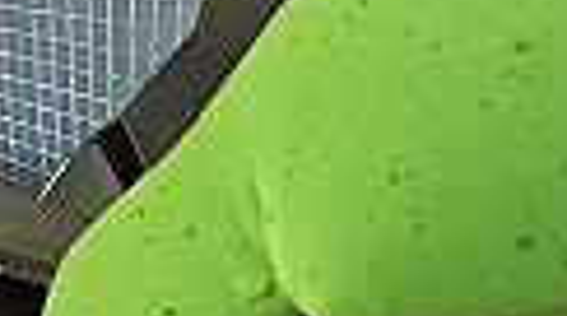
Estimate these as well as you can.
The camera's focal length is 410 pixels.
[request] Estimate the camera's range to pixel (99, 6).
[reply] approx. 733 millimeters
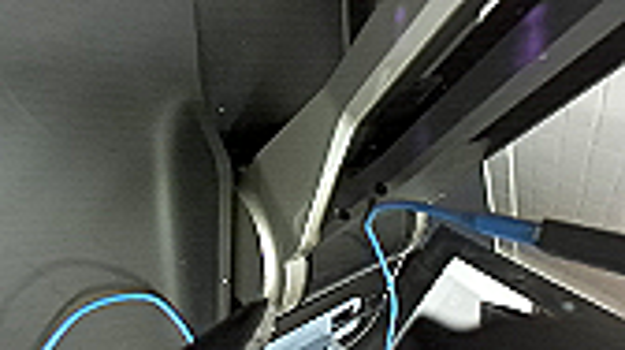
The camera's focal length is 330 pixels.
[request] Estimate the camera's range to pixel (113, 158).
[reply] approx. 227 millimeters
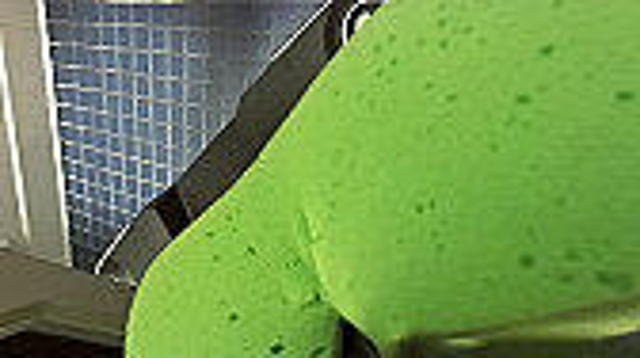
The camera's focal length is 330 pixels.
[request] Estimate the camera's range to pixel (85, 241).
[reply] approx. 1018 millimeters
